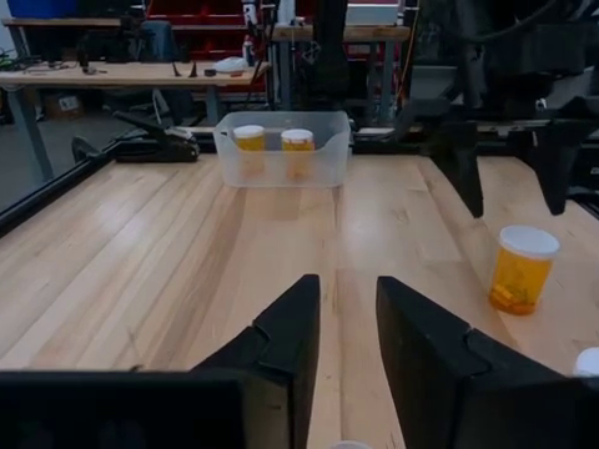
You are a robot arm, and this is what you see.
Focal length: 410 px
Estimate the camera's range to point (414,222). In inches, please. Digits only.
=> 20
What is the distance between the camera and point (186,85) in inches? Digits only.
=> 79
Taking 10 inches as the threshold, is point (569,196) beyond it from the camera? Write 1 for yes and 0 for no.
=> 1
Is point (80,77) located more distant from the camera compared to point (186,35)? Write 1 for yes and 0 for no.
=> 0
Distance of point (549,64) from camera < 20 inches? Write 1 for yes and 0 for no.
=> 1
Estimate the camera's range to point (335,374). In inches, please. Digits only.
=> 11
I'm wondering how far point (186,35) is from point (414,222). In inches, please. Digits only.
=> 144
